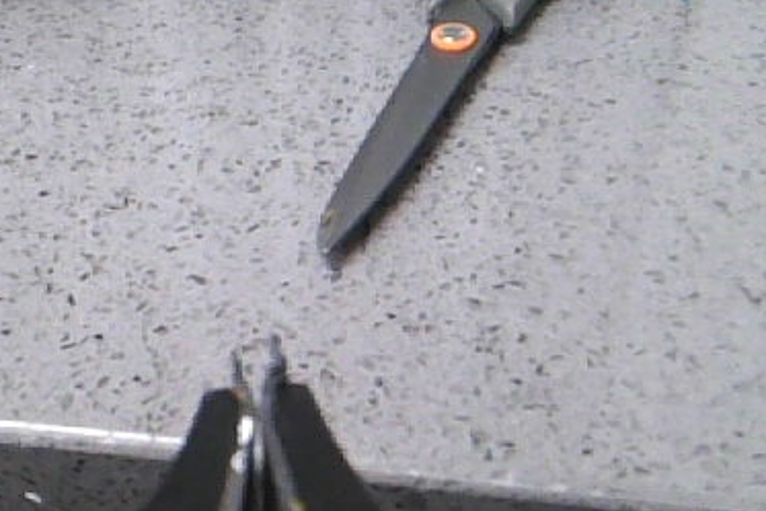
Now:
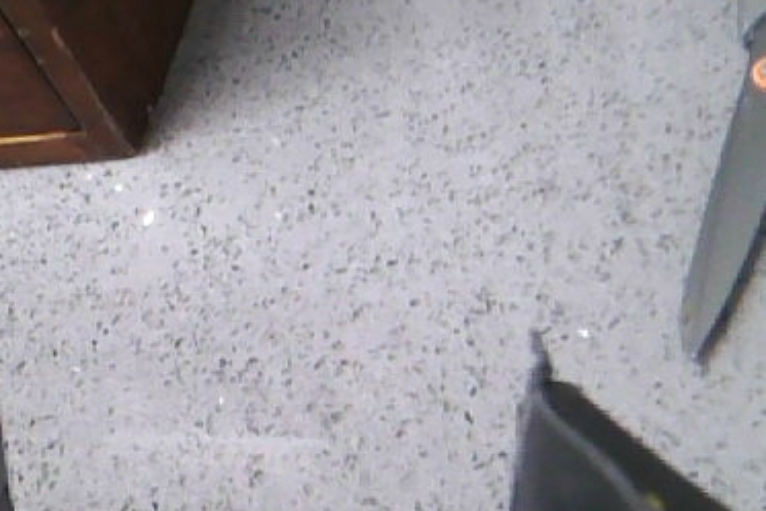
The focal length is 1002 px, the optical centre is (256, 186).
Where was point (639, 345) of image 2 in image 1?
[274, 249]
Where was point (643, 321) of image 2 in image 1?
[284, 228]
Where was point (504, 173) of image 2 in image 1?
[176, 96]
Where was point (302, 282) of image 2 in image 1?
out of view
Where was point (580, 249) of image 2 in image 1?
[236, 164]
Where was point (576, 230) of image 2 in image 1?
[235, 149]
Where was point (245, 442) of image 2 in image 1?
out of view
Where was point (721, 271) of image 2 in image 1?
[370, 183]
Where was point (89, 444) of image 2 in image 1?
out of view
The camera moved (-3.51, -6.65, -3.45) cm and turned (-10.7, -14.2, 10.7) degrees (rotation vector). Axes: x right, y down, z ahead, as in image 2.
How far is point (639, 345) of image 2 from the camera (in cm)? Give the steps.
Same point in image 1: (274, 249)
Lens distortion: small
With the camera's turn undone = (274, 249) rotated by (10.7, 14.2, -10.7) degrees = (523, 31)
Shift in y = 31 - 345 = -314 px
Pixels from centre = 31 - 186 = -155 px
Depth = (focal length · move down - pixels from centre · move ahead) / shift = (1002 · (-6.65) - (-155) · (-3.45)) / (-314) = (-6663.3 - 534.75) / (-314) = -7198.05 / (-314) = 22.9 cm
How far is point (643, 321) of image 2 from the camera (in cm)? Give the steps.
Same point in image 1: (284, 228)
Lens distortion: small
With the camera's turn undone = (284, 228) rotated by (10.7, 14.2, -10.7) degrees = (530, 7)
Shift in y = 7 - 321 = -314 px
Pixels from centre = 7 - 186 = -179 px
Depth = (focal length · move down - pixels from centre · move ahead) / shift = (1002 · (-6.65) - (-179) · (-3.45)) / (-314) = (-6663.3 - 617.55) / (-314) = -7280.85 / (-314) = 23.2 cm
